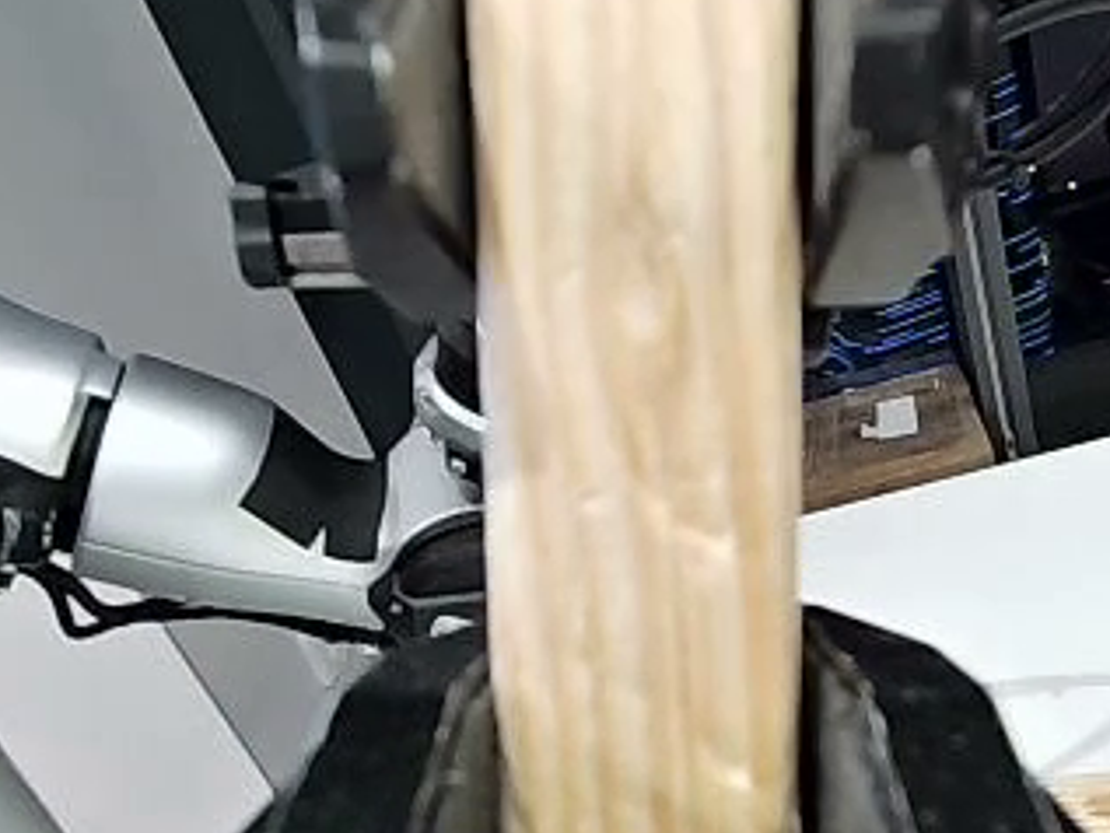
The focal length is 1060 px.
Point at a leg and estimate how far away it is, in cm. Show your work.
Position in the image: (625, 544)
Edge pixels: (489, 510), (801, 503)
Size in pixels = √((801 - 489)² + (510 - 503)²) = 312 px
True size ≈ 2.2 cm
Depth = focal length × true size / size in pixels = 1060 × 2.2 / 312 = 7.5 cm
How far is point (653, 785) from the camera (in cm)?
7.6
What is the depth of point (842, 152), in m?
0.069
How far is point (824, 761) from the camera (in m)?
0.078
